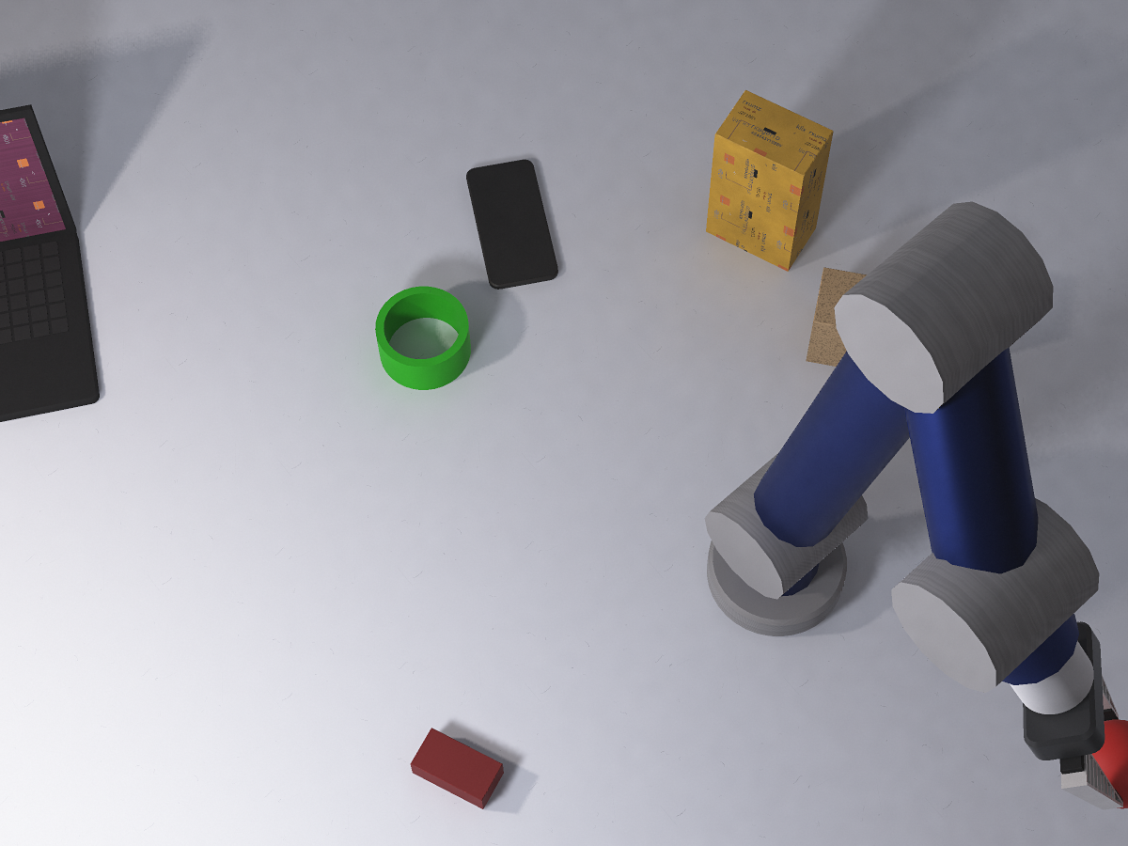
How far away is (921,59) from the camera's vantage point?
7.336 ft

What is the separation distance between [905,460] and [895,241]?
0.26 m

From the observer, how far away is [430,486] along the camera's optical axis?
2.00m

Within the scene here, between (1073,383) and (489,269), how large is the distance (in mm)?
602

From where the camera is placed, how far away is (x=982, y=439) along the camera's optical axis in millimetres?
1377

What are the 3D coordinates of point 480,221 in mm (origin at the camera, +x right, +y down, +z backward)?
(-87, -211, -2134)

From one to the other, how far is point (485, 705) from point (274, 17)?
0.84 metres

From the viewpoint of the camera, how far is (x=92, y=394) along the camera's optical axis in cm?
204.0

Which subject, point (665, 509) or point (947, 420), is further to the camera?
point (665, 509)

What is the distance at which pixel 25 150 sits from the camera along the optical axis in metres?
2.02

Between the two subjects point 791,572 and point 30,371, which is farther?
point 30,371

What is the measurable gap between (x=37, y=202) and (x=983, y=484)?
110.7 cm

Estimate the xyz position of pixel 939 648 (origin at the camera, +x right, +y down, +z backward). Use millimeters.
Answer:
(269, 161, -1460)

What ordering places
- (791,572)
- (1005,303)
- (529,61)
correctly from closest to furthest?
(1005,303), (791,572), (529,61)

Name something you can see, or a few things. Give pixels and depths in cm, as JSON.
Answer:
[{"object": "block", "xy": [457, 768], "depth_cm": 184.0}, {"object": "box", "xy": [767, 180], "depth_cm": 199.6}]

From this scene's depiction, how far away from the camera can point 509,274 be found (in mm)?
2104

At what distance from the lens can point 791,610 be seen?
6.231 ft

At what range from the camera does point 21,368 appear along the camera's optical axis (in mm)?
2054
